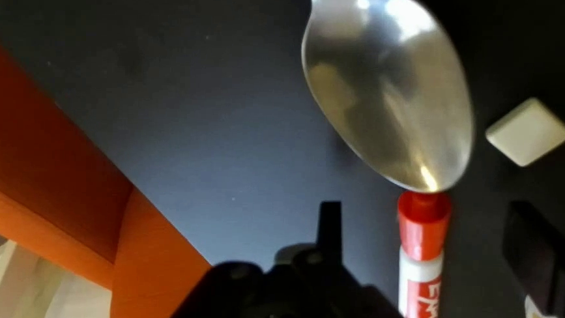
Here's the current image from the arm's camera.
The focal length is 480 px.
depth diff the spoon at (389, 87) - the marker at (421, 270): -4.7 centimeters
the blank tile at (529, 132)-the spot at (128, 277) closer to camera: the blank tile at (529, 132)
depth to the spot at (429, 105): 12.8 centimeters
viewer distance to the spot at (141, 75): 15.8 centimeters
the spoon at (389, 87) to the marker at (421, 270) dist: 8.2 centimeters
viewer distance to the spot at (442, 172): 13.5 centimeters
